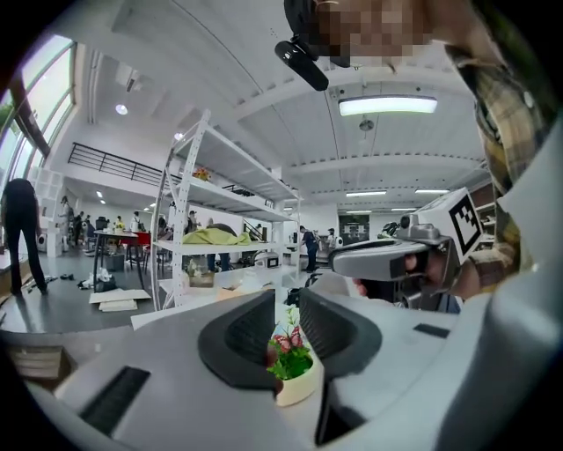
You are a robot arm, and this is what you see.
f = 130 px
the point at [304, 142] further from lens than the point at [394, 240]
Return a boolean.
True
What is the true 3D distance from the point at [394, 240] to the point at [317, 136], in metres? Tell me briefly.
2.26 m or so.
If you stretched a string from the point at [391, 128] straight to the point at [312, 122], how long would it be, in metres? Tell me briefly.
Somewhere around 1.29 m.
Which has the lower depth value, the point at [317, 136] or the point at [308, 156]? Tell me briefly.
The point at [317, 136].
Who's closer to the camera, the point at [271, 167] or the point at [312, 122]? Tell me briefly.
Looks like the point at [312, 122].
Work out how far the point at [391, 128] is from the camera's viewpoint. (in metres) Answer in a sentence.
I'd estimate 1.45 m.
